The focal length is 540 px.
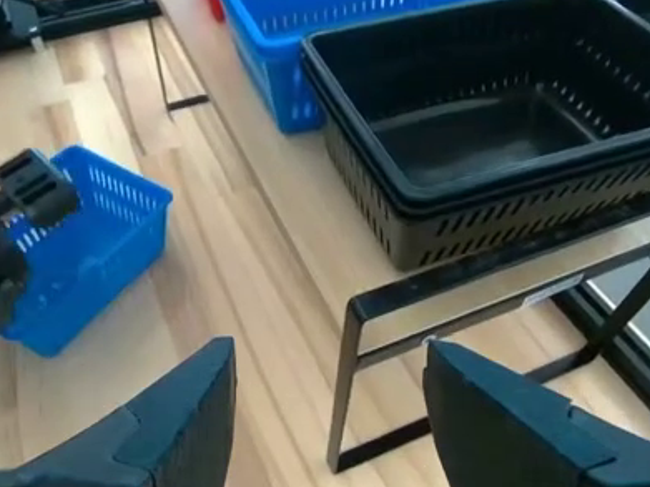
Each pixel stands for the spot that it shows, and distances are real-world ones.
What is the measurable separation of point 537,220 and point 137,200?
0.964ft

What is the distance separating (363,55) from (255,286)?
214mm

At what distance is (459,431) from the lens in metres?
0.090

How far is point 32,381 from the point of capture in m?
0.358

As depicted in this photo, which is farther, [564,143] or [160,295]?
[160,295]

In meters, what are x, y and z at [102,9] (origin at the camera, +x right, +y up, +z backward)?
(-0.281, 0.295, -0.666)

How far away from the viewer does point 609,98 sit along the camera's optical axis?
279 mm

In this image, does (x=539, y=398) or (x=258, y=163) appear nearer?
(x=539, y=398)

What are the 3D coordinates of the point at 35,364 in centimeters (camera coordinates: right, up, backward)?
(-20.7, -8.7, -36.6)

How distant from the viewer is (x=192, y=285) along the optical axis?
419 mm

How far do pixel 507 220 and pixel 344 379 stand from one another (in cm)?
9.6

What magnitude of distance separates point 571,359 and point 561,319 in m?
0.034

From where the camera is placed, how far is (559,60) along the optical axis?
30.0cm

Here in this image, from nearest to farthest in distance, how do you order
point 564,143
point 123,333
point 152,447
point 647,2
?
point 152,447
point 564,143
point 123,333
point 647,2

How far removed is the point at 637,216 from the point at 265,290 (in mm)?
263

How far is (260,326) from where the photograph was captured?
39.9 centimetres

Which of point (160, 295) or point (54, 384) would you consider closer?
point (54, 384)

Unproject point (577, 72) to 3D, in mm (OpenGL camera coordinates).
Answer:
(131, 89, -293)

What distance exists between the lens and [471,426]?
86 millimetres

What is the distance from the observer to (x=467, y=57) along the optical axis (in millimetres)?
288

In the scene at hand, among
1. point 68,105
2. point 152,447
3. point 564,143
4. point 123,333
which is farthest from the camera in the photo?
point 68,105

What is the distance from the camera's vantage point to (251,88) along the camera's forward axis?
338mm

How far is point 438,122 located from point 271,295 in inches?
7.50
